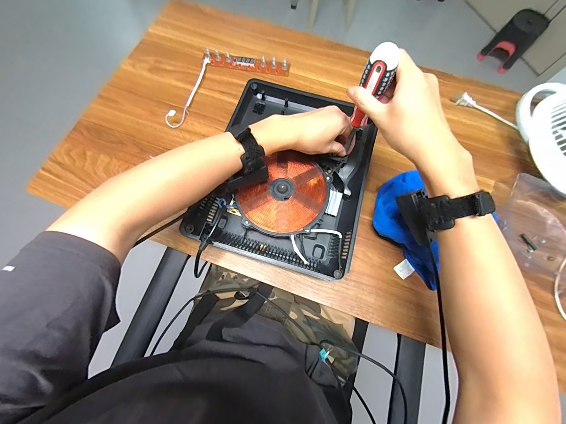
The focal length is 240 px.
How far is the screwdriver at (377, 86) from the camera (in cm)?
34.3
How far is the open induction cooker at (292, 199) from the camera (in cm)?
43.6
